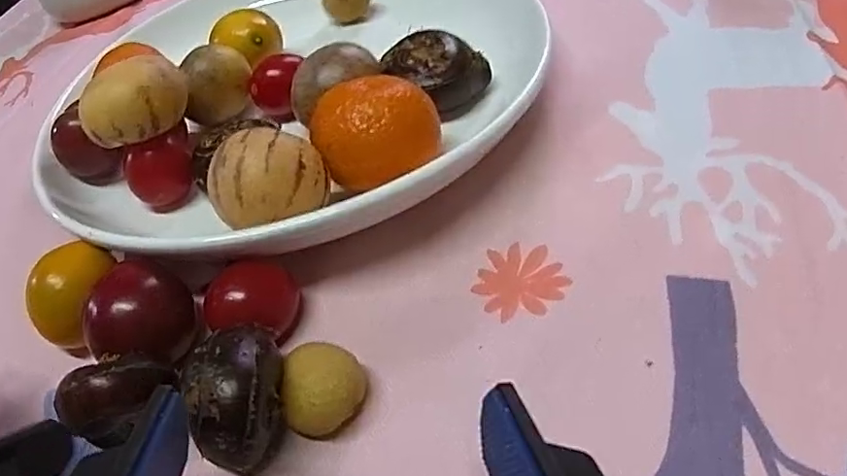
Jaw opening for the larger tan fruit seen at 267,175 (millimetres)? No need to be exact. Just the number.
39
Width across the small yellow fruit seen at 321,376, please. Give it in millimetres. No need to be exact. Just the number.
24
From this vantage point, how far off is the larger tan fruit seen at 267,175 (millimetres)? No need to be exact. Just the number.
184
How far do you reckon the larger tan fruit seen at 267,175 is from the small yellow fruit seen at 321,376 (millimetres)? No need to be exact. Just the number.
64
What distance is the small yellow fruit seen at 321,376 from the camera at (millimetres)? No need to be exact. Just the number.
166
